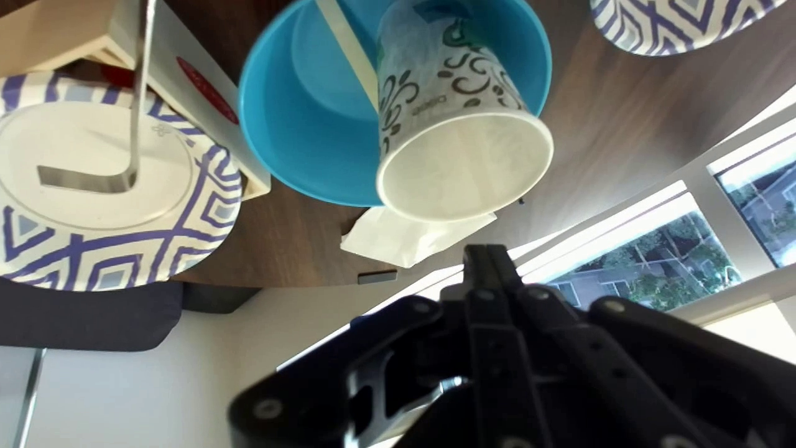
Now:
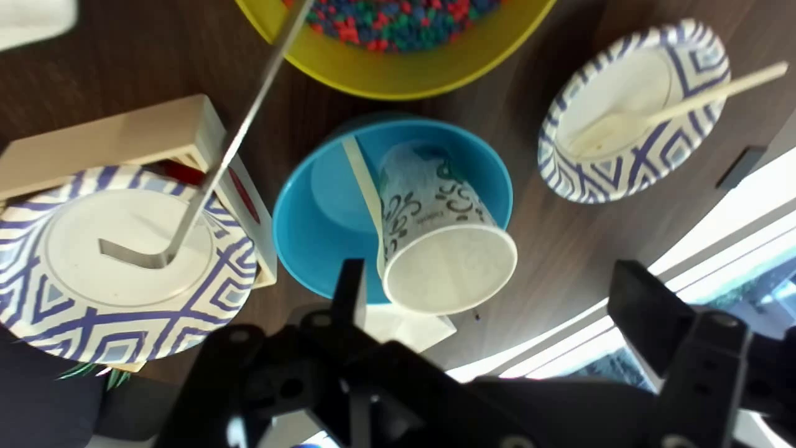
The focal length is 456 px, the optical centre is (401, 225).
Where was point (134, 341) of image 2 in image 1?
[129, 265]
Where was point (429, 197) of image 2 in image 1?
[430, 76]
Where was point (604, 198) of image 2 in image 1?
[685, 46]
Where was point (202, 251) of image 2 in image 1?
[180, 161]
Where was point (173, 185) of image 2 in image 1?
[101, 92]
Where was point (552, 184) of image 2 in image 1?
[611, 35]
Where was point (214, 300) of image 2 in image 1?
[204, 216]
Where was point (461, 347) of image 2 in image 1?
[504, 232]
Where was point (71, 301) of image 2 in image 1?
[50, 230]
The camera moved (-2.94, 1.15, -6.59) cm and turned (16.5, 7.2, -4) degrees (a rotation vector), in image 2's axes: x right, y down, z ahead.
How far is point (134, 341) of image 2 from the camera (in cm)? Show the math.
Same point in image 1: (129, 265)
Lens distortion: small
Without the rotation = (129, 265) rotated by (-16.5, -7.2, 4) degrees = (14, 390)
Shift in x = 14 - 134 = -120 px
Pixels from centre = 14 - 401 = -387 px
Depth = (focal length × move right - pixels from centre × move ahead) / shift = (456 × (-2.94) - (-387) × (-6.59)) / (-120) = (-1340.64 - 2550.33) / (-120) = -3890.97 / (-120) = 32.4 cm
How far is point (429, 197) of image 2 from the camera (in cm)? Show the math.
Same point in image 1: (430, 76)
Lens distortion: small
Without the rotation = (430, 76) rotated by (-16.5, -7.2, 4) degrees = (378, 213)
Shift in x = 378 - 429 = -51 px
Pixels from centre = 378 - 401 = -23 px
Depth = (focal length × move right - pixels from centre × move ahead) / shift = (456 × (-2.94) - (-23) × (-6.59)) / (-51) = (-1340.64 - 151.57) / (-51) = -1492.21 / (-51) = 29.3 cm
